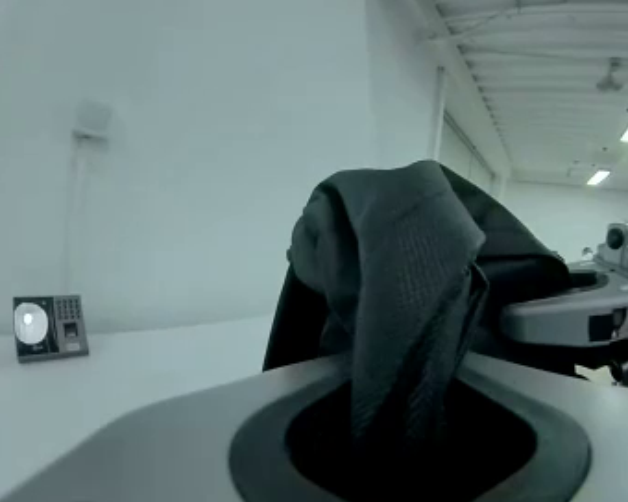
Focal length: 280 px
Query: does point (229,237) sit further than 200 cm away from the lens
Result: no
